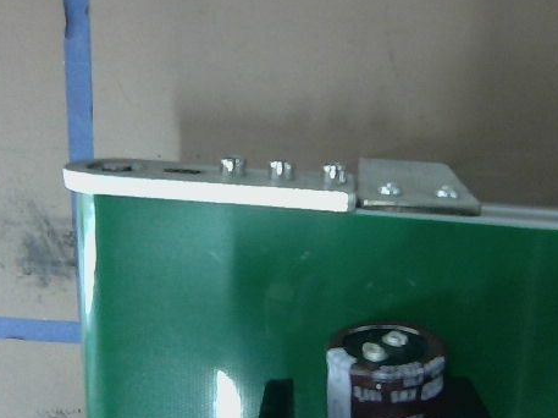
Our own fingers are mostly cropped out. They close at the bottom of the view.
Quick one: depth of the capacitor, in meters? Answer in JSON.

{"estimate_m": 0.13}

Gripper frame: the capacitor's up/down offset from the tool axis, in meters? Answer in JSON. Positive means up.

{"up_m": 0.02}

